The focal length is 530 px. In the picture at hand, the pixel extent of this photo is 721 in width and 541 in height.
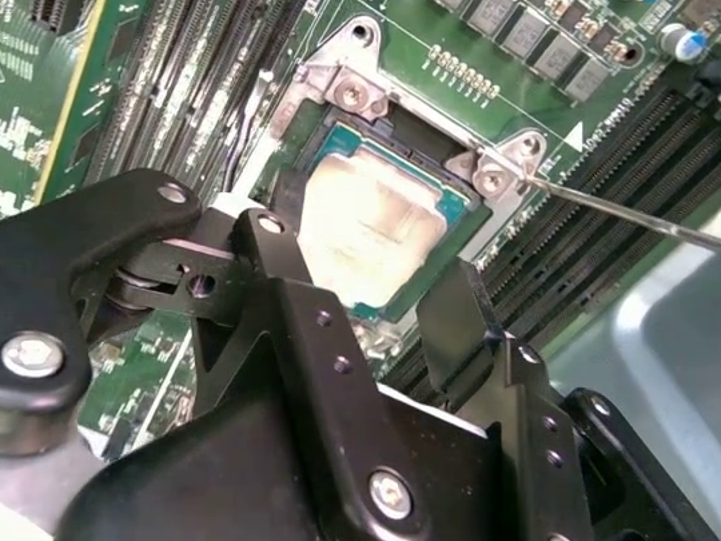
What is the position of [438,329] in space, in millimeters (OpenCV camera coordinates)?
(21, 16, 145)

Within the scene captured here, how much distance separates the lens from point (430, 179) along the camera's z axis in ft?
0.500

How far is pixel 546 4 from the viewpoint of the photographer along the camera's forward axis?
131 mm

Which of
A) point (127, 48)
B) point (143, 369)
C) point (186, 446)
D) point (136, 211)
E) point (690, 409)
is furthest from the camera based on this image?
point (143, 369)

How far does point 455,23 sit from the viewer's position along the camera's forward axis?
133mm

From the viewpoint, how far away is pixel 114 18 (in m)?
0.107

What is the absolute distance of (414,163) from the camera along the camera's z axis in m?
0.150

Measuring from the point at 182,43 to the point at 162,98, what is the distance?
1.6 centimetres

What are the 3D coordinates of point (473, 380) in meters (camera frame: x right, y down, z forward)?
(0.025, 0.025, 0.121)

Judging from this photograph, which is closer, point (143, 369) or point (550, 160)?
point (550, 160)

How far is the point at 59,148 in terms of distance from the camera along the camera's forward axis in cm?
11.6

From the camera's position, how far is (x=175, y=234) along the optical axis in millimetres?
98

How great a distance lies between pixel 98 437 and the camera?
0.214 metres

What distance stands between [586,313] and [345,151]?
0.333 feet

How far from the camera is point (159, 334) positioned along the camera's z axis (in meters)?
0.188

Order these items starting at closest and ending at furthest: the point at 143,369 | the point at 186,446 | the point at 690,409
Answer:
the point at 186,446 < the point at 690,409 < the point at 143,369

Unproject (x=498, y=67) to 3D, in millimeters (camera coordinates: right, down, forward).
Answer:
(36, -53, 140)

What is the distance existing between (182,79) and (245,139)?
22 millimetres

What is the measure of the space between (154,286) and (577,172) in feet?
0.399

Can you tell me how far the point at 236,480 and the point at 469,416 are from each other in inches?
2.48

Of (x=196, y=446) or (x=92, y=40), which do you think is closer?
(x=196, y=446)

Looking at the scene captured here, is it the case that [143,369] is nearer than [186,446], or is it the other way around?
[186,446]

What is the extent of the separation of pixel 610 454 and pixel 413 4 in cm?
11.0
